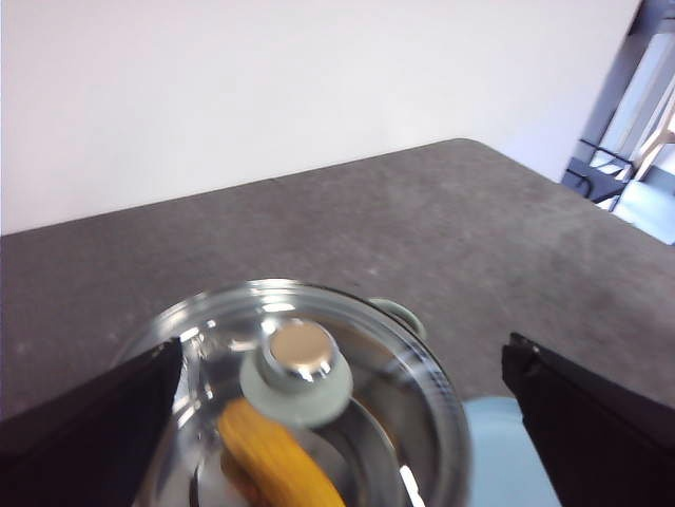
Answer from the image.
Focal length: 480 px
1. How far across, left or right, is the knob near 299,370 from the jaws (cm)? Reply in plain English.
From here, 2.7 cm to the left.
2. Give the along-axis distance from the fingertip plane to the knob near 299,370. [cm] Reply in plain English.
Roughly 12.8 cm.
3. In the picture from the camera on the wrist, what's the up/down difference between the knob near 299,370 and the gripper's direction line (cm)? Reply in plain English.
The knob near 299,370 is 9.3 cm down.
